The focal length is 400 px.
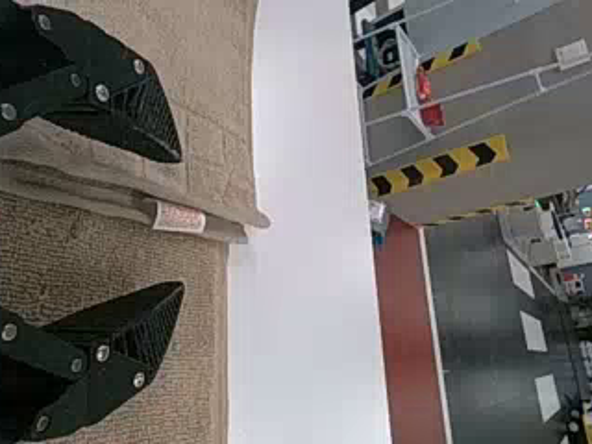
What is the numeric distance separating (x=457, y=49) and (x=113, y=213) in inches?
94.57

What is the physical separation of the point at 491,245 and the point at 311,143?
5386 mm

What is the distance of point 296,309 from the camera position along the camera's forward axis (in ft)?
1.019

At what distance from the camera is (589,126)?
66.31 inches

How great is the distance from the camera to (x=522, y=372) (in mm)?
4768

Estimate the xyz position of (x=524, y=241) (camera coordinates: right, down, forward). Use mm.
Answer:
(3840, 328, 6452)

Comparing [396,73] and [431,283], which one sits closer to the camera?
[396,73]

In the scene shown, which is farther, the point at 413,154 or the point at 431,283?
the point at 431,283

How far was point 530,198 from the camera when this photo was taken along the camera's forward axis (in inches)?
93.71

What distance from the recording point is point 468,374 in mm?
3177

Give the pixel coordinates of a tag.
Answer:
(178,219)

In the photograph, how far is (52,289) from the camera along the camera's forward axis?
0.177 metres

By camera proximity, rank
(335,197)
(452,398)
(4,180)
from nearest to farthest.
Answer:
(4,180) → (335,197) → (452,398)

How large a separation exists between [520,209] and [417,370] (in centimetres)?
476.6

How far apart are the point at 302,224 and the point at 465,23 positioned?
2.354 meters

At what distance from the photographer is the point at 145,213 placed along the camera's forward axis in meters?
0.211

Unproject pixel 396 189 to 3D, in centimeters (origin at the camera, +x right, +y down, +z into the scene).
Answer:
(57.4, -18.3, 224.3)

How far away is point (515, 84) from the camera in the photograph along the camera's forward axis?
189.8cm
